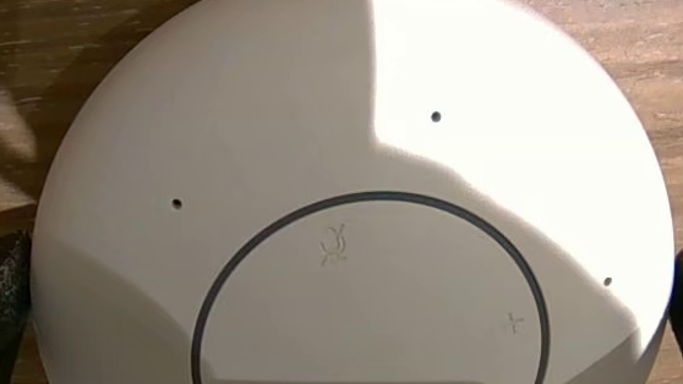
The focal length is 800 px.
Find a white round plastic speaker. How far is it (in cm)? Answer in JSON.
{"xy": [356, 245], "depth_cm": 10.2}
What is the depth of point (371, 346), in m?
0.11
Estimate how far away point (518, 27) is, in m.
0.10
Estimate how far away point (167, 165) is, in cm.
10.2
